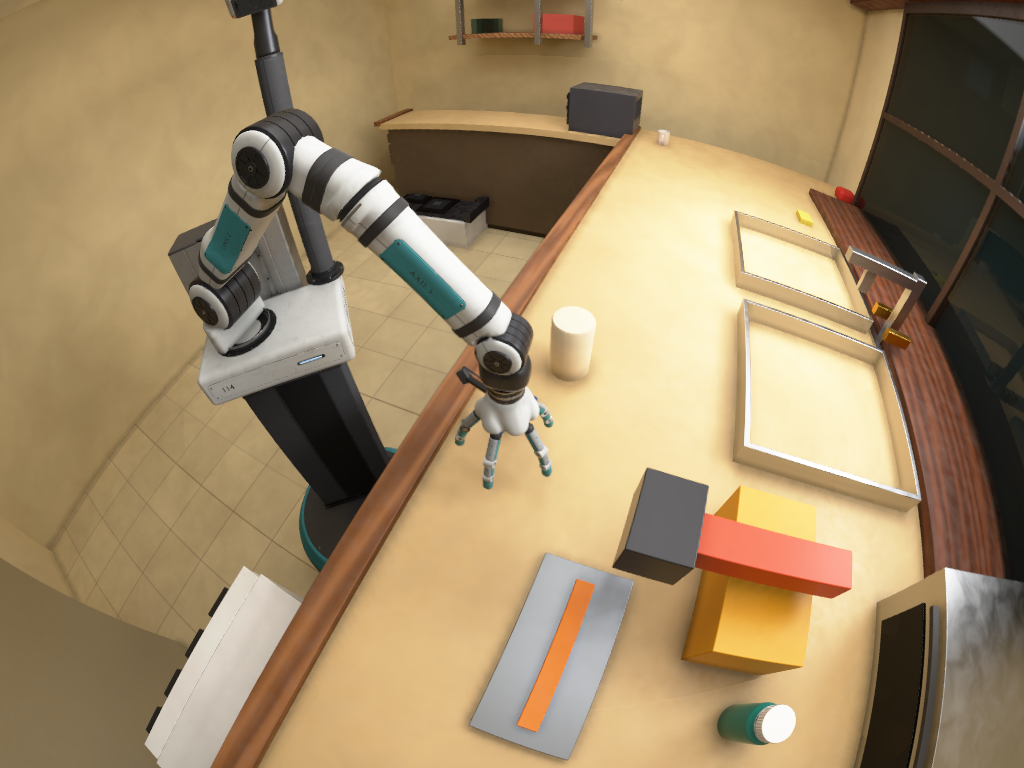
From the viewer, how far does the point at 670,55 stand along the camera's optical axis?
2.290 meters

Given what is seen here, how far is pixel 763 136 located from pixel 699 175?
1.353 metres

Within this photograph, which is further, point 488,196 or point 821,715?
point 488,196

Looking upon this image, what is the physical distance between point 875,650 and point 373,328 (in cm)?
269.1

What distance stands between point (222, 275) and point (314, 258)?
25.5 cm

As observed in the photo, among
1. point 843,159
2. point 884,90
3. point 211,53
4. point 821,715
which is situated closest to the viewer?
point 821,715

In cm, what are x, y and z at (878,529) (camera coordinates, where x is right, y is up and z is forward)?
(81.5, -32.4, 63.9)

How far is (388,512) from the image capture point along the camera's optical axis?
2.334 feet

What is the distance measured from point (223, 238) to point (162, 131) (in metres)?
2.354

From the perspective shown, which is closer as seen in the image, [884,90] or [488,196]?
[884,90]

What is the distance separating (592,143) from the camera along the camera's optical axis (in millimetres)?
2439

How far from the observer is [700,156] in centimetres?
213.7

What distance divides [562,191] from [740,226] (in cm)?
160.3

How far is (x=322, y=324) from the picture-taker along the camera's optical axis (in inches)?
28.64

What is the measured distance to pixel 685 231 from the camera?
1431mm

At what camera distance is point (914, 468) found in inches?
26.03

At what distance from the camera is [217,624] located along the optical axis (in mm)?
610

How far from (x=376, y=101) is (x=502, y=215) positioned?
1798 mm

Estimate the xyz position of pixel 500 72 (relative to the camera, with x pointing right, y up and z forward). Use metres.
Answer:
(-0.098, 2.645, 2.874)

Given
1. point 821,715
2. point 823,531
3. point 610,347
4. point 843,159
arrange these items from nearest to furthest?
point 821,715 → point 823,531 → point 610,347 → point 843,159

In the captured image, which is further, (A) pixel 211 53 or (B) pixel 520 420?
(A) pixel 211 53

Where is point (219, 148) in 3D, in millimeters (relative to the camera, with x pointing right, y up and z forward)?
(-1950, 1570, 2000)

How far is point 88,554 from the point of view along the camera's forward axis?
136.5 centimetres
